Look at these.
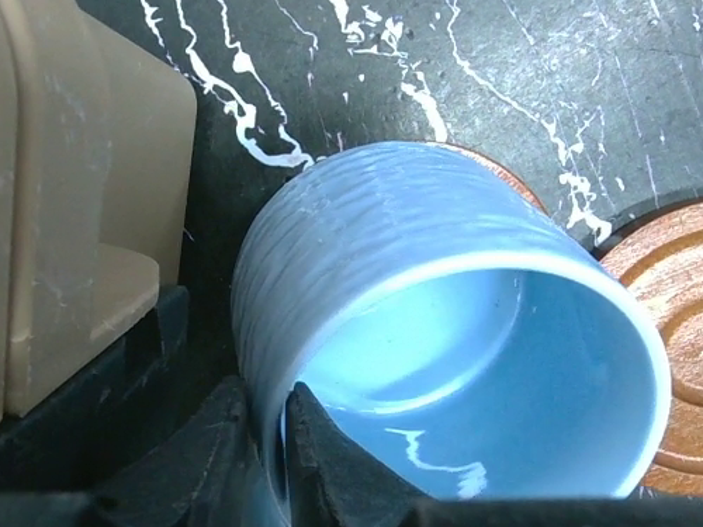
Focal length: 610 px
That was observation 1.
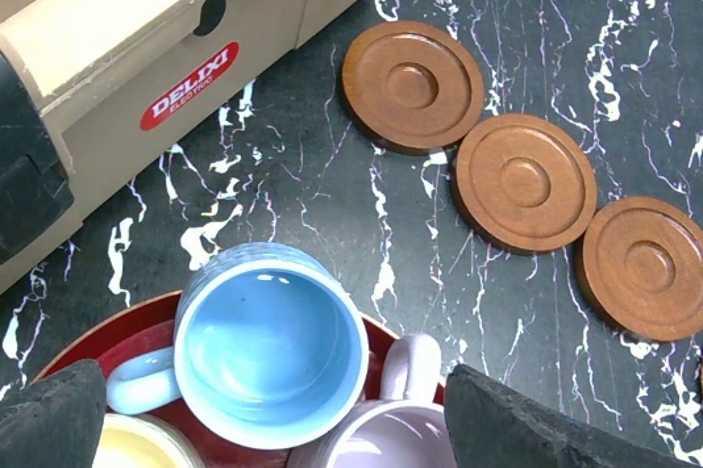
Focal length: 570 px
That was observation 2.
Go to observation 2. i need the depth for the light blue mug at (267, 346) The range from the camera to the light blue mug at (267, 346) is 33.1 centimetres.
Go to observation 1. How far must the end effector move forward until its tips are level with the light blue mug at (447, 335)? The approach depth from the fingertips to the light blue mug at (447, 335) is about 2.9 centimetres.
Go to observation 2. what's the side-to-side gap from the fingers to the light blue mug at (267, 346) For the fingers to line up with the light blue mug at (267, 346), the hand should shift 0.6 centimetres to the left.
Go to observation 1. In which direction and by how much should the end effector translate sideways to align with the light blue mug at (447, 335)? Centering the tool tip on the light blue mug at (447, 335) calls for a sideways translation of 5.5 centimetres to the right.
